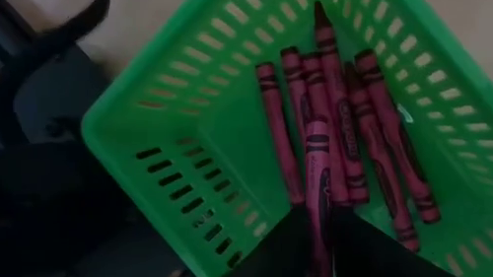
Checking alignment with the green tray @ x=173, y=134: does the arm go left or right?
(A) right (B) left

(B)

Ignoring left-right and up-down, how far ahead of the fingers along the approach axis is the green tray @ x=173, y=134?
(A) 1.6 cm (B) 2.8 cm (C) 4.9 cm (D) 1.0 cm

(C)

